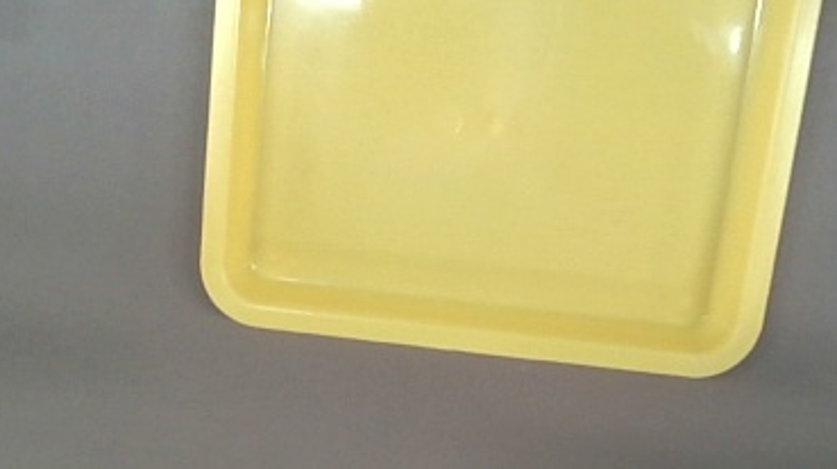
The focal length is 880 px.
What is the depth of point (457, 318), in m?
0.535
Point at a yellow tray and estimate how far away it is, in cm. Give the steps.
Location: (513, 112)
Opposite edges: (212, 89), (794, 150)
Span in the image = √((794 − 212)² + (150 − 89)²) = 585 px
Real span ≈ 33.3 cm
Distance = focal length × real span / span in the image = 880 × 33.3 / 585 = 50.1 cm
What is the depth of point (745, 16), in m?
0.507
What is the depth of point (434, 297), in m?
0.548
